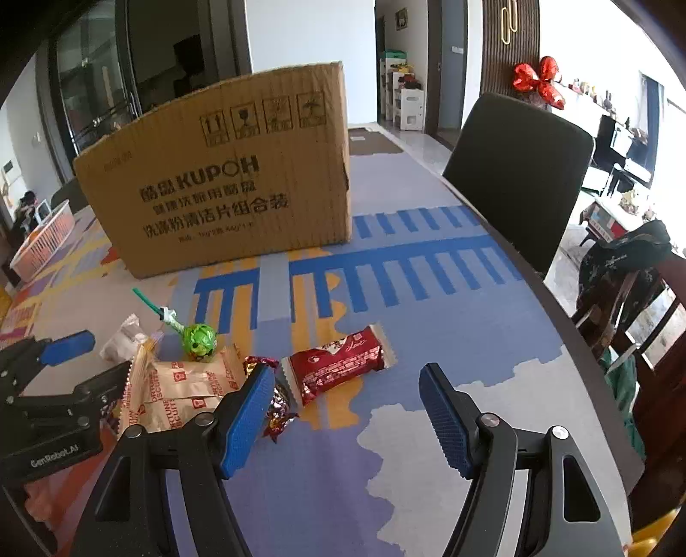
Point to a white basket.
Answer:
(43, 240)

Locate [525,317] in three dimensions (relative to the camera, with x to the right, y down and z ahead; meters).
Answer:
(0.135, 0.017, 0.167)

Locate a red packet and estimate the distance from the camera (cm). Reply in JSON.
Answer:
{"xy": [339, 364], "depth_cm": 13.7}

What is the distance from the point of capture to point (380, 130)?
1.629 ft

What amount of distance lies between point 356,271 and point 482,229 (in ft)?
0.467

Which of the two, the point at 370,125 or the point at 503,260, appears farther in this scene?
the point at 370,125

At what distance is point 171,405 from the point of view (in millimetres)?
100

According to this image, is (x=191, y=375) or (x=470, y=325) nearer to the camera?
(x=191, y=375)

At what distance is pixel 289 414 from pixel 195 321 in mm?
112

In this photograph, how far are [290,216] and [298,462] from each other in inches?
6.64

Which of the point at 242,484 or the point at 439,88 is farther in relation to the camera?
the point at 439,88

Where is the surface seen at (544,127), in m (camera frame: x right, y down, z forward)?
(0.438, -0.373, 0.371)

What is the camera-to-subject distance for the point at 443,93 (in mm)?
2429

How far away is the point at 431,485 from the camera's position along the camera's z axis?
10.5 cm

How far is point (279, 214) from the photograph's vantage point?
192 millimetres

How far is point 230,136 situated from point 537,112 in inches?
25.65

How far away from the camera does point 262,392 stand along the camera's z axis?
9.8cm

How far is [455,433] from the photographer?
0.070 meters

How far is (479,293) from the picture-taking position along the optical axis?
0.606ft

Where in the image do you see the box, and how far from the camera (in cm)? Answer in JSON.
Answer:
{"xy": [232, 184], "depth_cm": 16.4}

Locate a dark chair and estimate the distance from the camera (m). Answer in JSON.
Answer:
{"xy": [519, 172], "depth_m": 0.460}
